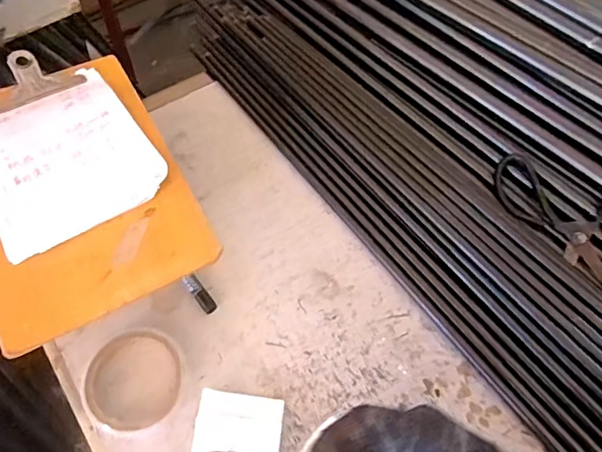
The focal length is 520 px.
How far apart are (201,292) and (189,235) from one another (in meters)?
0.100

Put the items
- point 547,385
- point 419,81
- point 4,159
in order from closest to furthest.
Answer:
point 4,159 → point 547,385 → point 419,81

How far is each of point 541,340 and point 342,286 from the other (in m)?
0.206

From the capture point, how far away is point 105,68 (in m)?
0.555

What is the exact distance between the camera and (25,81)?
529 millimetres

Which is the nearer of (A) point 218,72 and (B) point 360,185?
(B) point 360,185

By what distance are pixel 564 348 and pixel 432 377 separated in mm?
133

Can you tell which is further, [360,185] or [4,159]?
[360,185]

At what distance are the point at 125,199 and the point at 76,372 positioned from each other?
0.179 meters

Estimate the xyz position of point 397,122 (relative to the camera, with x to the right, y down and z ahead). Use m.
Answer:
(0.125, -0.135, 0.676)

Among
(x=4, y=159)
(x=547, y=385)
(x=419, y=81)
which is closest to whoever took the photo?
(x=4, y=159)

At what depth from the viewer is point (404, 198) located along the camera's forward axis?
620mm

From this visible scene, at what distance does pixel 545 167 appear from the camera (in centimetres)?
64.4

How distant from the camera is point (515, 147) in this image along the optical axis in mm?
653

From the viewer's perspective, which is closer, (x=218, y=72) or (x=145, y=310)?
(x=145, y=310)

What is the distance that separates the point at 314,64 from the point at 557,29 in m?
0.327

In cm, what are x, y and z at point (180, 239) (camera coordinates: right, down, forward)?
(-11.0, 1.1, 47.6)

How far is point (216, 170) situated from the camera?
2.102 feet

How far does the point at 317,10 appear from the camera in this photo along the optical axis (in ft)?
2.478

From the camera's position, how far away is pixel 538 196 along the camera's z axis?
63.2 cm

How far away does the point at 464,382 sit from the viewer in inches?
21.61

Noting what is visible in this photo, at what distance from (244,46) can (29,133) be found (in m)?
0.339

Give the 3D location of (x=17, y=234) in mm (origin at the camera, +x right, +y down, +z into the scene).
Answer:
(-251, 7, 455)
